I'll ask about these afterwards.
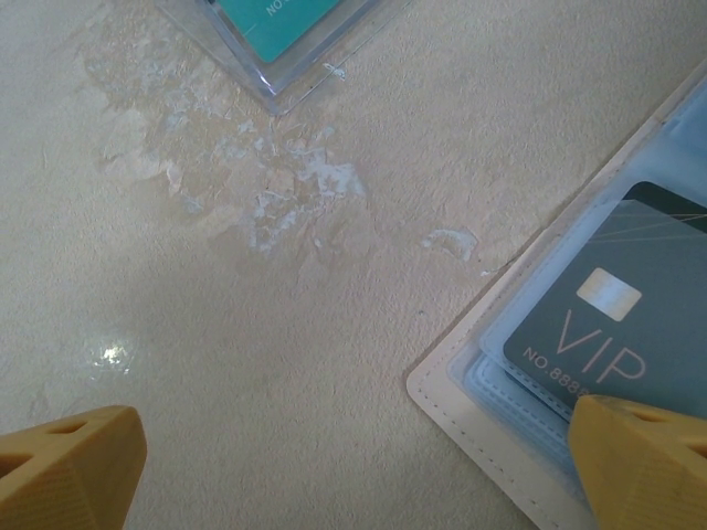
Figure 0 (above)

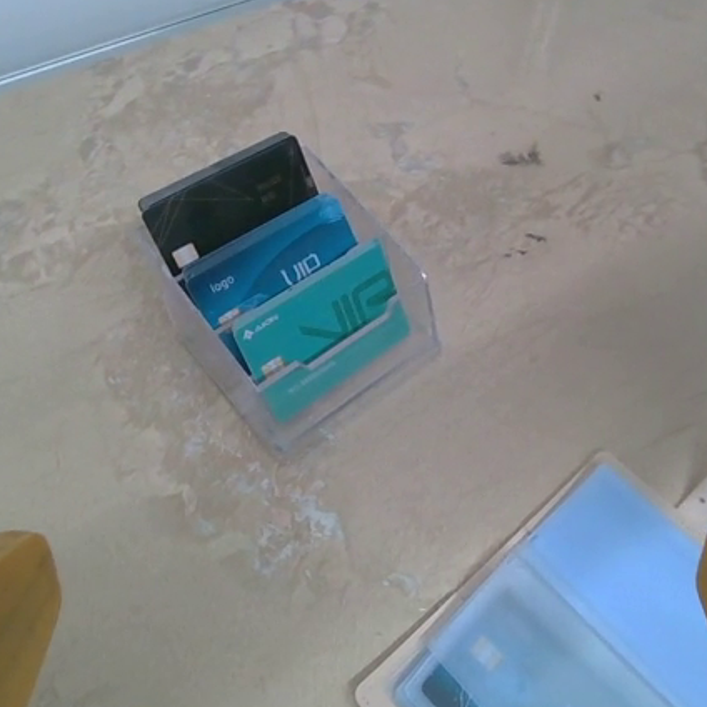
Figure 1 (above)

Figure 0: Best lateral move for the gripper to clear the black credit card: left.
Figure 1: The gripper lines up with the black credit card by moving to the left.
